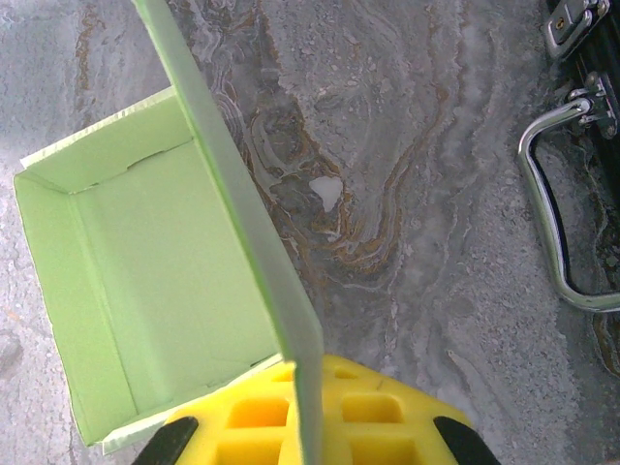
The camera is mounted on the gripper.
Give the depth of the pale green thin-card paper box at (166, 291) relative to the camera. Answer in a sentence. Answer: The pale green thin-card paper box at (166, 291) sits about 0.215 m away.
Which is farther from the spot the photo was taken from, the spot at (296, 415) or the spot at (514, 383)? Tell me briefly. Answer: The spot at (514, 383), it's more distant.
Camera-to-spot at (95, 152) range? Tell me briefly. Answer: Roughly 0.209 m from the viewpoint.
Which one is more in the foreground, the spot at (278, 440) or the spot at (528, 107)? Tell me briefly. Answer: Going with the spot at (278, 440).
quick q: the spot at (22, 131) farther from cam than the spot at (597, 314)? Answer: yep
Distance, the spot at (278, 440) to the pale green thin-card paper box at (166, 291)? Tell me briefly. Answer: Around 0.175 m.
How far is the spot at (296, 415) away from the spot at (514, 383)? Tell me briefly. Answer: That's roughly 0.169 m.
